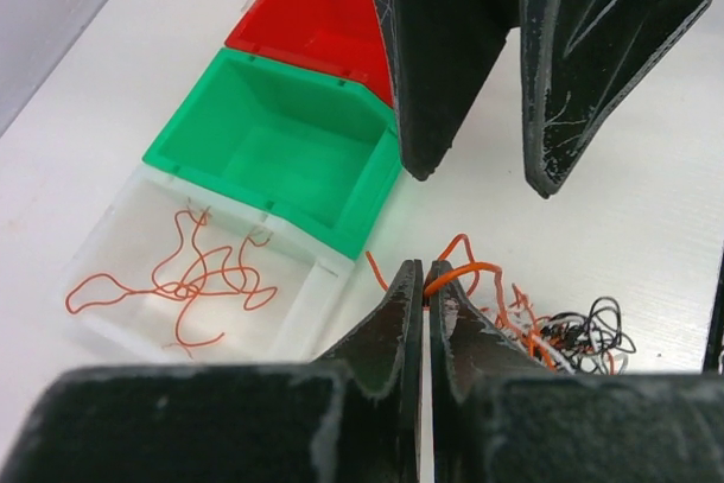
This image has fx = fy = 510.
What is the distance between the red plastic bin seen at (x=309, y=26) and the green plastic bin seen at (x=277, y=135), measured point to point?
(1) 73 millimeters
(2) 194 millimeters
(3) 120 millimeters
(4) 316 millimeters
3
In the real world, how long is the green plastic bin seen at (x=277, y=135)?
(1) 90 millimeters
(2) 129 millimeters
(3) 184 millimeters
3
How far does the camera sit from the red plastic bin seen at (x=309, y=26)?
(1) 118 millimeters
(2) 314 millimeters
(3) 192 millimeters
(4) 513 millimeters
4
